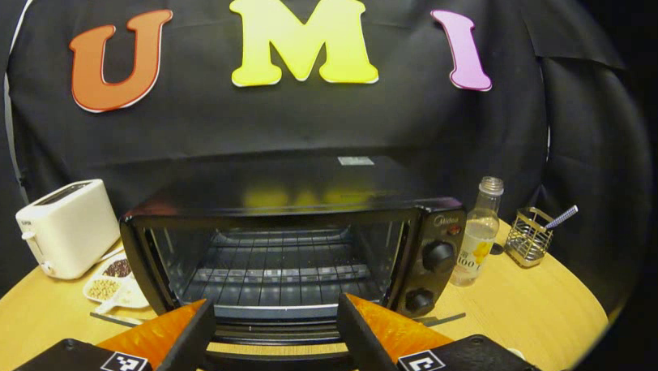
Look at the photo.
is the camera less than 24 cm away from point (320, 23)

no

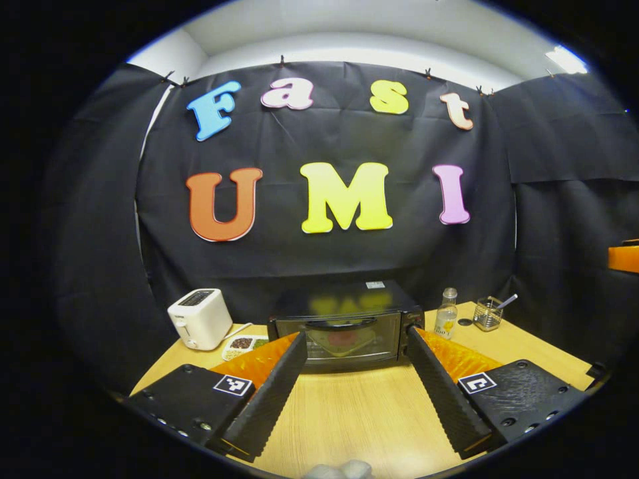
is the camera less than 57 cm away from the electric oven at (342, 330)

yes

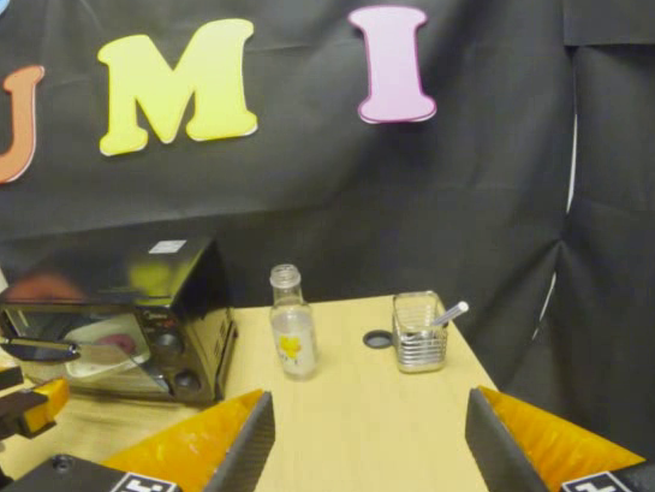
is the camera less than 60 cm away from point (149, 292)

yes

